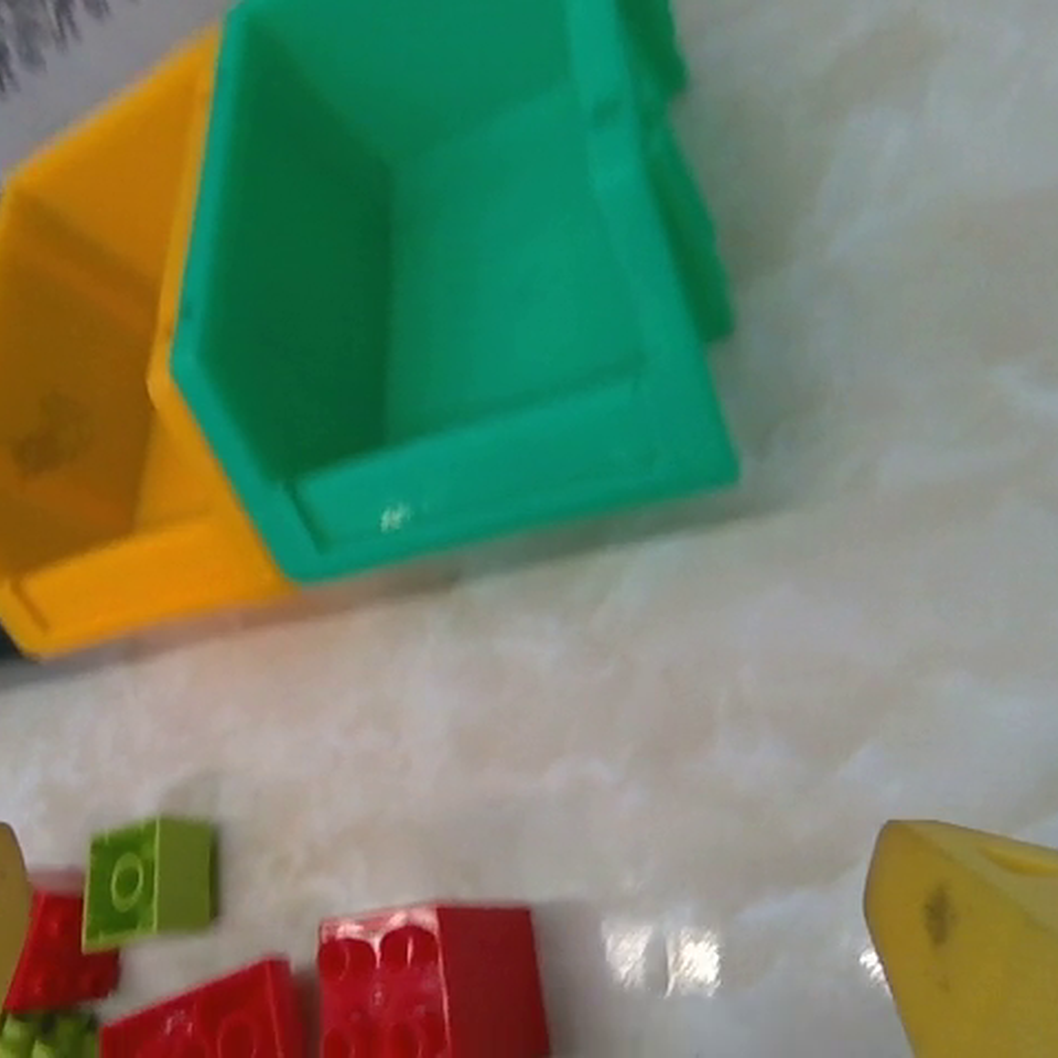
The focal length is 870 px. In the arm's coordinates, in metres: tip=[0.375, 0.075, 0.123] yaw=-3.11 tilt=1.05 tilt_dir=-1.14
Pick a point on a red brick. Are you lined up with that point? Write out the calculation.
Red brick: pixel (433, 970)
Going straight down, the gripper lands at: (751, 918)
Error right in the image ≈ -0.053 m
Error up in the image ≈ -0.009 m
Image right, in the arm's axes = (cos(yaw), sin(yaw)) = (cos(-3.11), sin(-3.11)) = (-1.000, -0.032)
Image up, in the arm's axes = (-sin(yaw), cos(yaw)) = (0.032, -1.000)
Move = error right × image right + error up × image up = -0.053 × (-1.000, -0.032) + (-0.009) × (0.032, -1.000) = (0.053, 0.011) m
New position = tip + move = (0.375, 0.075) + (0.053, 0.011) = (0.428, 0.086) m
Distance to move = √(0.053² + 0.011²) = 0.054 m
Lined up (within 0.02 m)? 0.054 ≥ 0.02, so no
